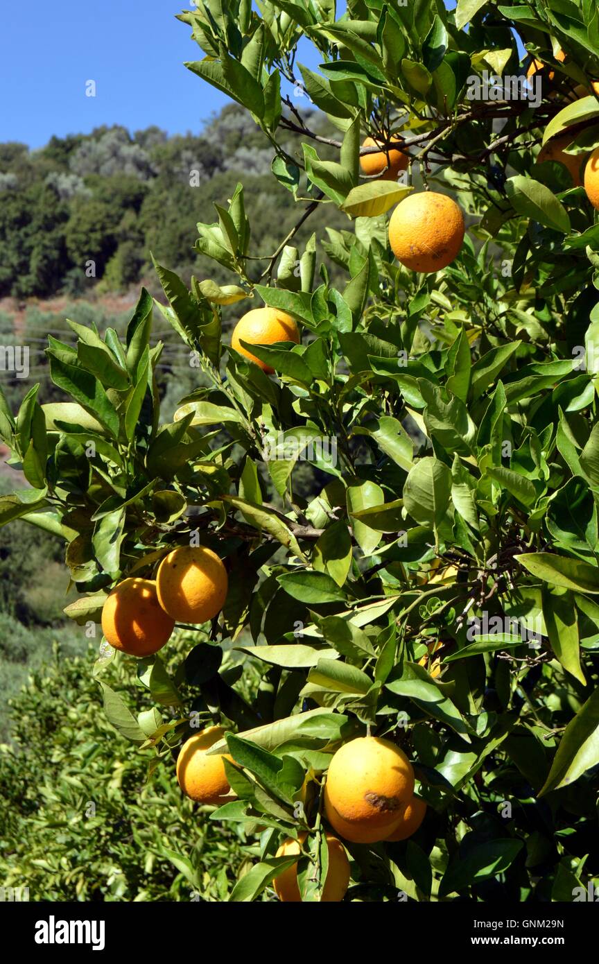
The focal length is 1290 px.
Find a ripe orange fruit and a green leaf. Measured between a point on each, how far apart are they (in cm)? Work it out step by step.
Ripe orange fruit: at (367, 788), depth ≈ 90.1 cm
Green leaf: at (281, 729), depth ≈ 100.0 cm
Offset across the image ≈ 6.5 cm
Depth offset = 100.0 - 90.1 = 9.9 cm
Total distance = sqrt(offset across the image^2 + depth offset^2) = sqrt(6.5^2 + 9.9^2) = 11.8 cm
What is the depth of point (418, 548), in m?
1.02
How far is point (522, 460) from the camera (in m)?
0.95
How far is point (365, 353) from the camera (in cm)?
106.7
